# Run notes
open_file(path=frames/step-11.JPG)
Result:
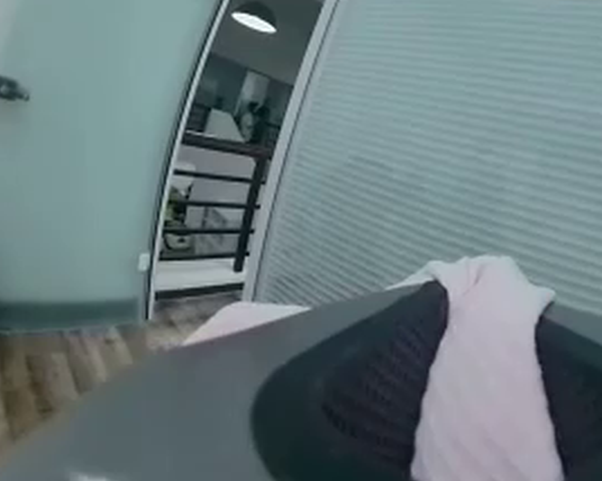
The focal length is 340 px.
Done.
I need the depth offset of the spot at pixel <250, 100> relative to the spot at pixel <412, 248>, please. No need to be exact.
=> 196 centimeters more distance.
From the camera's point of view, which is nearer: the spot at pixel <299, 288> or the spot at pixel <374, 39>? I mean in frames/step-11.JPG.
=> The spot at pixel <374, 39> is closer to the camera.
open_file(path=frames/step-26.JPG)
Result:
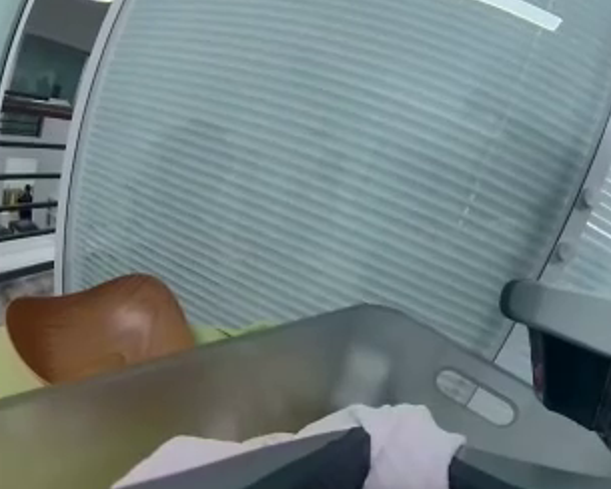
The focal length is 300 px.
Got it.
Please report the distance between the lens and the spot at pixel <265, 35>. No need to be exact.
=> It's about 56 centimeters away.
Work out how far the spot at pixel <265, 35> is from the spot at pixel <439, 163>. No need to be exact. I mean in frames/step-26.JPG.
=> 42 centimeters
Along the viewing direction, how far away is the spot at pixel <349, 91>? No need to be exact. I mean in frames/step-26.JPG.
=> 52 centimeters or so.
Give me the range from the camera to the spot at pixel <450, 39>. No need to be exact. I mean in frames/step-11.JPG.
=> Maybe 63 centimeters.
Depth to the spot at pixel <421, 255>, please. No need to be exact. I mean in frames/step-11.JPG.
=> The camera is 74 centimeters from the spot at pixel <421, 255>.
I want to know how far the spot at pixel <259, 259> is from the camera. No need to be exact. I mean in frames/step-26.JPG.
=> It's roughly 62 centimeters from the lens.
